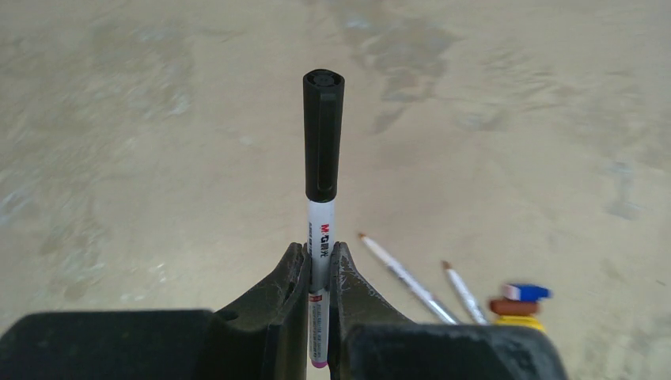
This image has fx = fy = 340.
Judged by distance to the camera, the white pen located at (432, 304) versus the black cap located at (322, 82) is farther.
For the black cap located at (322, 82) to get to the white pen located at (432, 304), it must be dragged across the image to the right.
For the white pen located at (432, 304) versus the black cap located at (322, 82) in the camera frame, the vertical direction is down.
